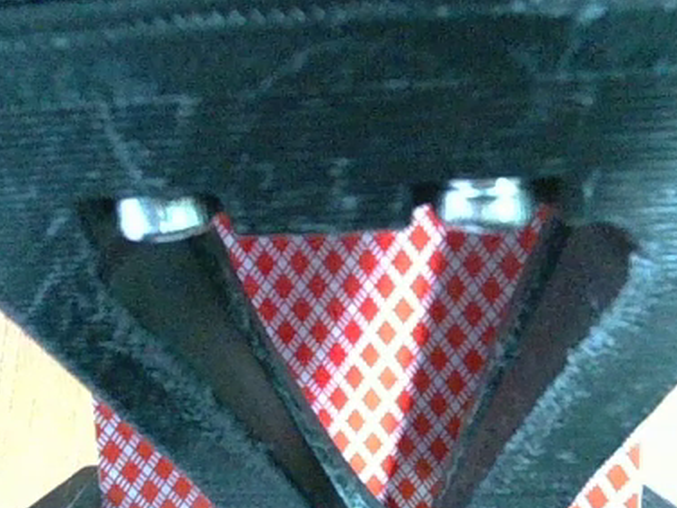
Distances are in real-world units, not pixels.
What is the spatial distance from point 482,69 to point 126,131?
0.068 ft

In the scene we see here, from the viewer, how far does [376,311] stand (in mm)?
76

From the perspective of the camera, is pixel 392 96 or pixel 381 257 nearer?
pixel 392 96

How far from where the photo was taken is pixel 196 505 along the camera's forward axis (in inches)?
3.23

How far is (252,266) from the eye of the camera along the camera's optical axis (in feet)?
0.253

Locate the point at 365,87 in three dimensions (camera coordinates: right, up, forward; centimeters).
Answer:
(0.2, 0.9, 3.9)

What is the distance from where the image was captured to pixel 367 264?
7.5cm

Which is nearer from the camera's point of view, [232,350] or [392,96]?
[392,96]

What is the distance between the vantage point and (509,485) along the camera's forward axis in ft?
0.198

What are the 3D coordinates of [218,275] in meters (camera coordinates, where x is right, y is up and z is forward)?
(-0.011, -0.002, 0.066)

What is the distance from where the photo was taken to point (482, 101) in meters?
0.039

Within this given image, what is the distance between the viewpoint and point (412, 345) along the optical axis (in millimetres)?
76

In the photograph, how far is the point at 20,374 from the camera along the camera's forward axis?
31.4 centimetres

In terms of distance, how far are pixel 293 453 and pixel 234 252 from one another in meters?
0.023

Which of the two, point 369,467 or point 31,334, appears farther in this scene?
point 369,467

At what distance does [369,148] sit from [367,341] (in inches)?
1.52

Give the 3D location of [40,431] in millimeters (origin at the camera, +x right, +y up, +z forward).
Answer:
(-133, -79, 314)

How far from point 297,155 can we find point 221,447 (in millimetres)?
29

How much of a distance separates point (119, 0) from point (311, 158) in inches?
0.53

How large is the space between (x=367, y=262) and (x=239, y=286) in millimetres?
14

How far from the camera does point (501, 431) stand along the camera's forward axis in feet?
0.196
